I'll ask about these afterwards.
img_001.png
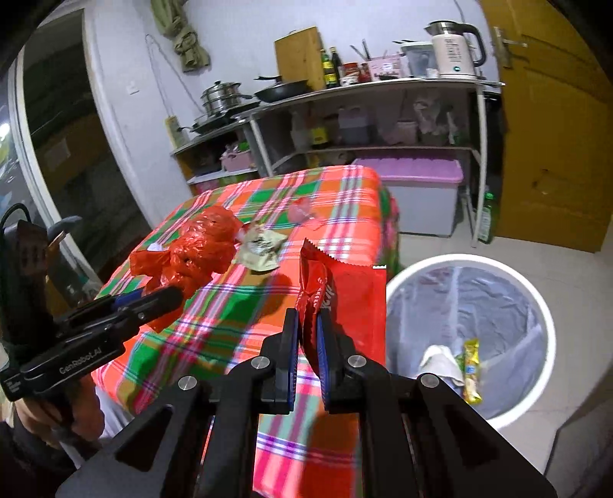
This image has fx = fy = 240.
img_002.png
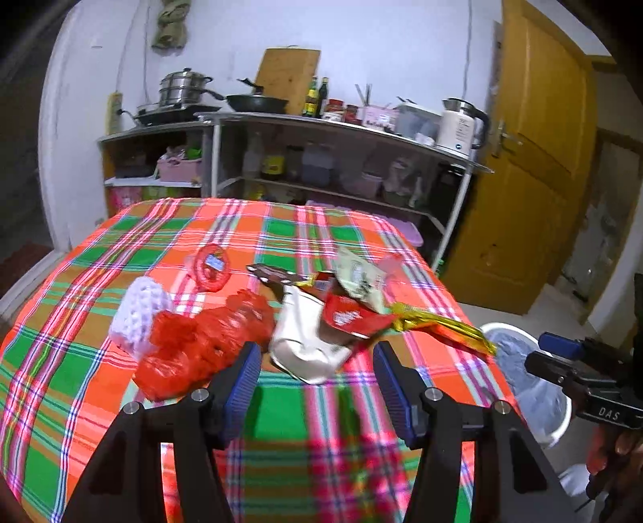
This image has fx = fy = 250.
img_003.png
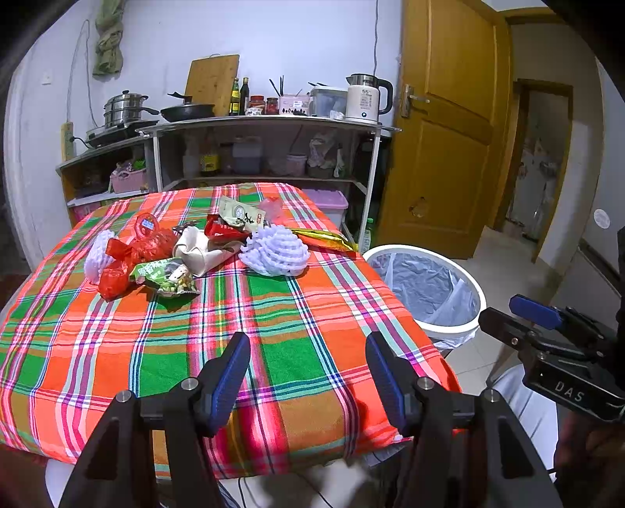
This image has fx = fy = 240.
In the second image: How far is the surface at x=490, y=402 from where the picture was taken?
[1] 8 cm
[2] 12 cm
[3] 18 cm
3
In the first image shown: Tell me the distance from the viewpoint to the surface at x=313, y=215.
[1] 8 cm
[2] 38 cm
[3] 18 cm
2
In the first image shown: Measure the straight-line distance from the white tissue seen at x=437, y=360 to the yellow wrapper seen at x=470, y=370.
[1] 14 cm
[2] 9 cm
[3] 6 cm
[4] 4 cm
3
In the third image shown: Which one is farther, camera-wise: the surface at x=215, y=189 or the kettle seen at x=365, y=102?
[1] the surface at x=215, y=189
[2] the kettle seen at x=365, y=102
2
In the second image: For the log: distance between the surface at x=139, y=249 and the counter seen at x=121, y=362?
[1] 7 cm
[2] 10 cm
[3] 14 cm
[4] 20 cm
4
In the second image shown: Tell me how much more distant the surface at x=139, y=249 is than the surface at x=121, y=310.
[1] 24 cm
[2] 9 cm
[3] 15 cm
3
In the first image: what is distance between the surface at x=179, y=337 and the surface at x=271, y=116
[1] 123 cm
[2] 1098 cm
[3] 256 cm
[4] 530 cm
1
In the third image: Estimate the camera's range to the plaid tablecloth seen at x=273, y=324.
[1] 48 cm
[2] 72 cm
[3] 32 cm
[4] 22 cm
4
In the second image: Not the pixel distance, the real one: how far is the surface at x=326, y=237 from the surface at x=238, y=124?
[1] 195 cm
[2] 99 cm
2
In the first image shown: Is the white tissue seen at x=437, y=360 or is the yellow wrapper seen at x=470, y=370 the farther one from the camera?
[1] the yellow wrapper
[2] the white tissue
2
